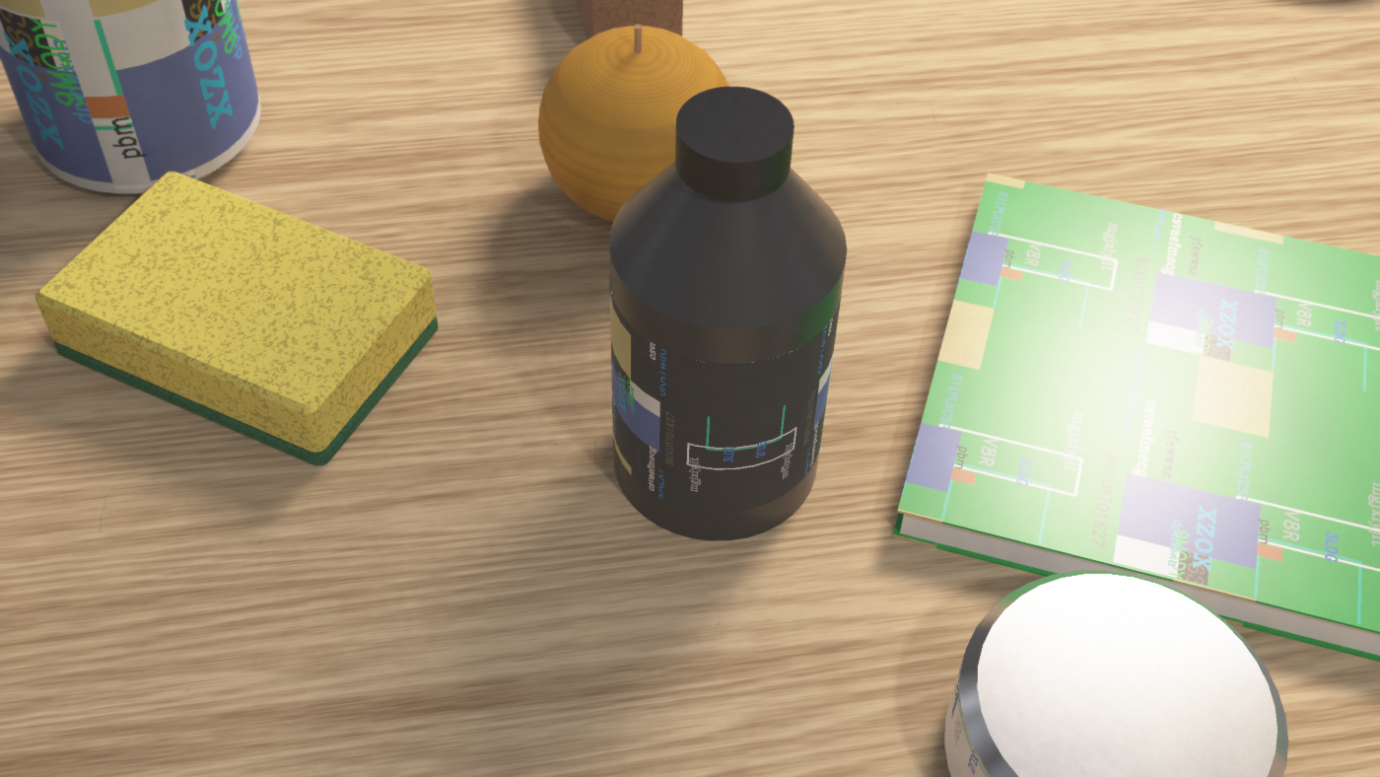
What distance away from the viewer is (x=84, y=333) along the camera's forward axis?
1.645 feet

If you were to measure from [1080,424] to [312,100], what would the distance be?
1.048ft

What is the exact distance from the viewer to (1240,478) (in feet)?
1.580

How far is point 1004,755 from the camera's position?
0.395m

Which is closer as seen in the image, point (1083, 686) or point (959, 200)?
point (1083, 686)

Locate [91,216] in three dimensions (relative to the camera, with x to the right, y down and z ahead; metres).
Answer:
(-0.216, -0.062, 0.565)

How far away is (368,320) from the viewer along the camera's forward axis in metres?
0.496

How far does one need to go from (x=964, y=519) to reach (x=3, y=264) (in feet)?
1.122

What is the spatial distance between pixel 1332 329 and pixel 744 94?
24.0 cm

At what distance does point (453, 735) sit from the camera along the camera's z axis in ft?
1.423

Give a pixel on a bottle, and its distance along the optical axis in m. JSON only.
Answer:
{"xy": [723, 324], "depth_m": 0.406}

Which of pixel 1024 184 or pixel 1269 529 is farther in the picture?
pixel 1024 184

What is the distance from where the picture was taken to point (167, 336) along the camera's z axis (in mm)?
489

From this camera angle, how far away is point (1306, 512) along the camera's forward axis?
18.65 inches

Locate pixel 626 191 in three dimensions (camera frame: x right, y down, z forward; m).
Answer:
(-0.022, -0.067, 0.532)

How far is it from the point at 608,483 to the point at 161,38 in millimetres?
214

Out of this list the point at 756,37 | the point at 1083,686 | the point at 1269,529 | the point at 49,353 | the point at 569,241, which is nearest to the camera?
the point at 1083,686

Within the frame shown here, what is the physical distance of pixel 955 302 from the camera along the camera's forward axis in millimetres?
528
